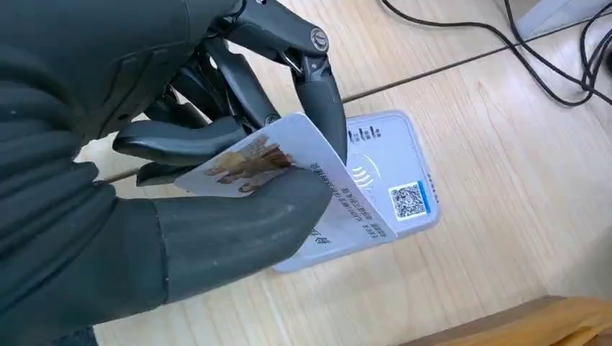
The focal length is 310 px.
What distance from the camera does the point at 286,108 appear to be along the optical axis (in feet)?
0.806

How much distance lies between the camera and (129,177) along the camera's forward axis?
0.209m

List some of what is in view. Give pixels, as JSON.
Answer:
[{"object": "sensor", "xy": [393, 181]}, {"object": "card", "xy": [304, 149]}]
